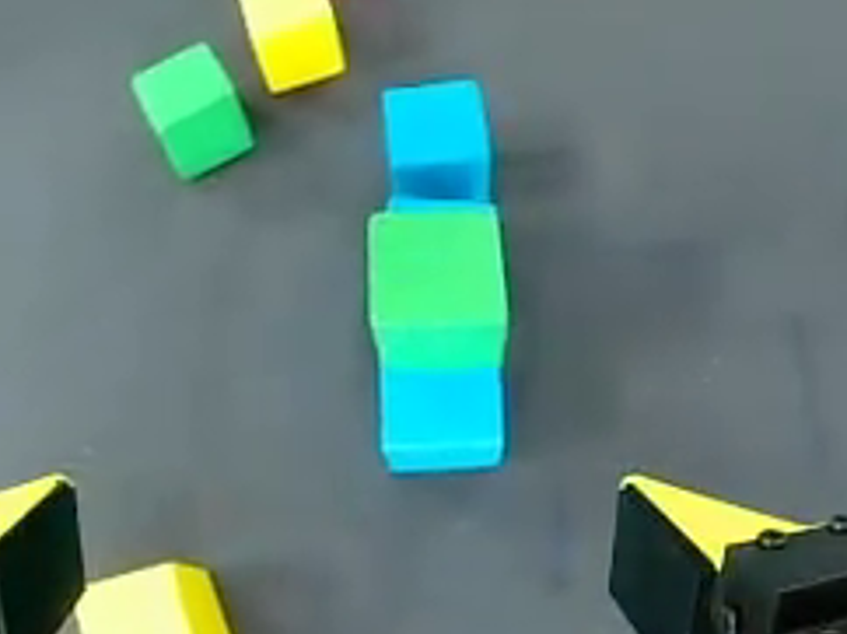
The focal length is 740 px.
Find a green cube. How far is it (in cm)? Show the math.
Pixel: (190, 99)
Edge pixels: (154, 132), (235, 91)
Span in pixels = sqrt((235 - 154)^2 + (132 - 91)^2) = 91 px
True span: about 3.0 cm
Distance = focal length * true span / span in pixels = 740 * 3.0 / 91 = 24.4 cm
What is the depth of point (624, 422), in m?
0.198
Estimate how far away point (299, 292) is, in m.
0.232
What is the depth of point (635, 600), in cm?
9.2
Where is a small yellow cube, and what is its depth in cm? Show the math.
Pixel: (285, 8)
Edge pixels: (253, 41), (333, 18)
Span in pixels = sqrt((333 - 253)^2 + (41 - 18)^2) = 83 px
True span: about 2.9 cm
Distance = focal length * true span / span in pixels = 740 * 2.9 / 83 = 25.9 cm
